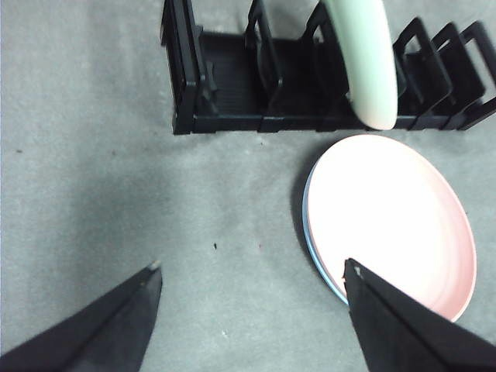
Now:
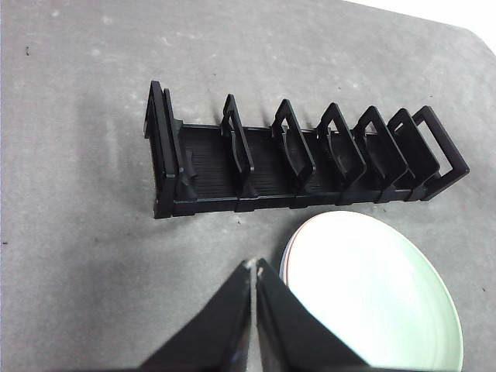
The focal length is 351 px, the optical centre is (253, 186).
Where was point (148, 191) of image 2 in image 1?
[166, 104]
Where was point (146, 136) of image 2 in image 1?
[162, 44]
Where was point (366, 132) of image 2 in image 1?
[406, 51]
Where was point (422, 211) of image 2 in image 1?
[457, 142]
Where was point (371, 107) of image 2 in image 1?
[416, 19]
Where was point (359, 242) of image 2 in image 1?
[388, 171]
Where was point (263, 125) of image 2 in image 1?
[291, 36]
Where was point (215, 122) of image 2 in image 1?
[238, 31]
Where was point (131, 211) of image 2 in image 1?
[148, 126]
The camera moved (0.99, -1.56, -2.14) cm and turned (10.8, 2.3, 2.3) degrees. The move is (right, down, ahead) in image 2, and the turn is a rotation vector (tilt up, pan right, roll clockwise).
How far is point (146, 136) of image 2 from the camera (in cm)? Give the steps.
Same point in image 1: (162, 44)
Lens distortion: small
Corrected for the turn = (162, 44) rotated by (-10.8, -2.3, -2.3) degrees = (148, 119)
Shift in y = 119 - 136 = -17 px
Pixels from centre = 119 - 186 = -67 px
Depth = (focal length * move down - pixels from centre * move ahead) / shift = (351 * (-1.56) - (-67) * (-2.14)) / (-17) = (-547.56 - 143.38) / (-17) = -690.94 / (-17) = 40.6 cm
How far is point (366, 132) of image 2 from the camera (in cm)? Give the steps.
Same point in image 1: (406, 51)
Lens distortion: small
Corrected for the turn = (406, 51) rotated by (-10.8, -2.3, -2.3) degrees = (378, 119)
Shift in y = 119 - 132 = -13 px
Pixels from centre = 119 - 186 = -67 px
Depth = (focal length * move down - pixels from centre * move ahead) / shift = (351 * (-1.56) - (-67) * (-2.14)) / (-13) = (-547.56 - 143.38) / (-13) = -690.94 / (-13) = 53.1 cm
